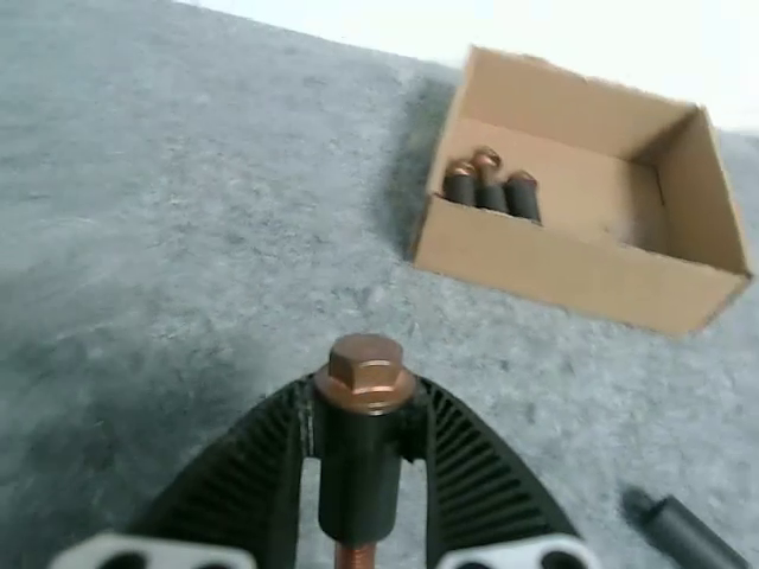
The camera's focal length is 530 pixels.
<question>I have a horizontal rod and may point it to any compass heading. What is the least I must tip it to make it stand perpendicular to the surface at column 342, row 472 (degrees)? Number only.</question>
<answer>19</answer>
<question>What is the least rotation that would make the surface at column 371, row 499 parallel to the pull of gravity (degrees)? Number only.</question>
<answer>25</answer>
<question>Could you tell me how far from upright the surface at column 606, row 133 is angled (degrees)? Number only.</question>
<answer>1</answer>
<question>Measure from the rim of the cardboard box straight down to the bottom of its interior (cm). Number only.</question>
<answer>4.8</answer>
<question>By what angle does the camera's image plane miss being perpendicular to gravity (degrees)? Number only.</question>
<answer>40</answer>
